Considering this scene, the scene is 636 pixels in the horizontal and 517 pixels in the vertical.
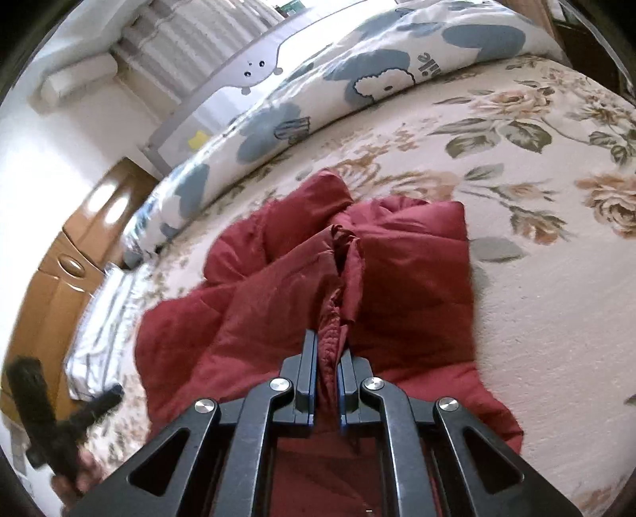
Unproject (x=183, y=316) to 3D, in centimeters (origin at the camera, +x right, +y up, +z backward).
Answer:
(-14.3, -4.4, -22.1)

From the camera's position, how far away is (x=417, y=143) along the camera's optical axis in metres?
0.328

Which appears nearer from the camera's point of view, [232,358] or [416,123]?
[232,358]

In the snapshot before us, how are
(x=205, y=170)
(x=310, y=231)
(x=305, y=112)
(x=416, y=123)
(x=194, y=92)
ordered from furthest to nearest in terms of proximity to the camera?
(x=194, y=92) > (x=205, y=170) > (x=305, y=112) > (x=416, y=123) > (x=310, y=231)

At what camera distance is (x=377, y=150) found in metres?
0.375

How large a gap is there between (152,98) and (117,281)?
1766 millimetres

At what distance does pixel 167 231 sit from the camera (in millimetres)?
837

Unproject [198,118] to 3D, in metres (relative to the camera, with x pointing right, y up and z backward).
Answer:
(-0.752, 0.937, -1.122)

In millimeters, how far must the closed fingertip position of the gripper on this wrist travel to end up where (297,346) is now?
23

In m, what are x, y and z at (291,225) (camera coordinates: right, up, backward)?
(-0.038, 0.057, -0.287)

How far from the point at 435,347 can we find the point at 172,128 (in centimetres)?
173.6

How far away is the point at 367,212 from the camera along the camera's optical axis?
251mm

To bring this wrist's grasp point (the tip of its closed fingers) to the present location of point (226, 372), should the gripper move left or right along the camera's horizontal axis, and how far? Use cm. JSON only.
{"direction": "left", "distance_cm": 7.5}

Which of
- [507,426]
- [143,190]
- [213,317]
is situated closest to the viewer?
[507,426]

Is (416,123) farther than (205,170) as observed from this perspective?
No

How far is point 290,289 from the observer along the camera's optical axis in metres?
0.145

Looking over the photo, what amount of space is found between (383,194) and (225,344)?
0.851 feet

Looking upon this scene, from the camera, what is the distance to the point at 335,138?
0.501 metres

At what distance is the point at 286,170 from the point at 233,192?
0.792ft

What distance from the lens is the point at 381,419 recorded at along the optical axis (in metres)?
0.066

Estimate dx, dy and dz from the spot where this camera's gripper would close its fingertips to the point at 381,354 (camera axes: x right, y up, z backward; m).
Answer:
(0.038, -0.017, -0.024)

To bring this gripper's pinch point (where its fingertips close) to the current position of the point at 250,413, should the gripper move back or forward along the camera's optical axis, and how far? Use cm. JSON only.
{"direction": "back", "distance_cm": 6.5}

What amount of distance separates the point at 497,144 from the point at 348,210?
0.239 m

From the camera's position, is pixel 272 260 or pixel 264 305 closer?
pixel 264 305

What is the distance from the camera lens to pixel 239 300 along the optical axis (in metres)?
0.187

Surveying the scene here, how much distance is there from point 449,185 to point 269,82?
1272 mm

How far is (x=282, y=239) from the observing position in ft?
0.955
